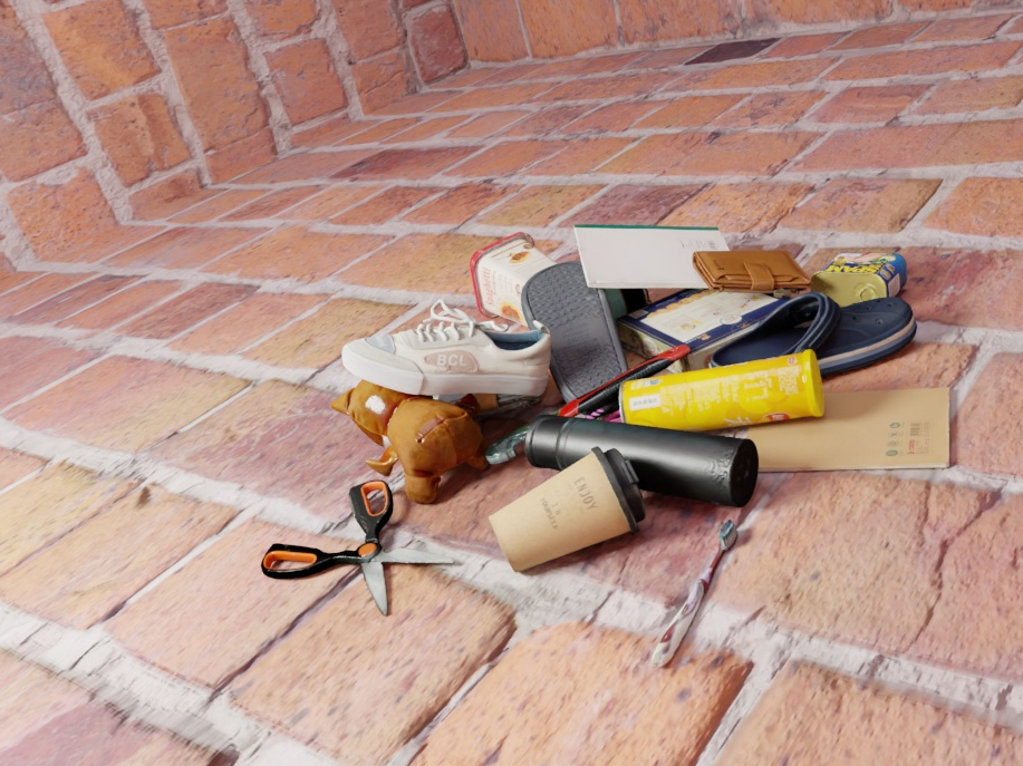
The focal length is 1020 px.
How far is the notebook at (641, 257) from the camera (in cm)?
137.2
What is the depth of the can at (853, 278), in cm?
132.2
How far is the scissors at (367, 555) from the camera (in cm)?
106.8
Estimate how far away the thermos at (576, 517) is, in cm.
98.3
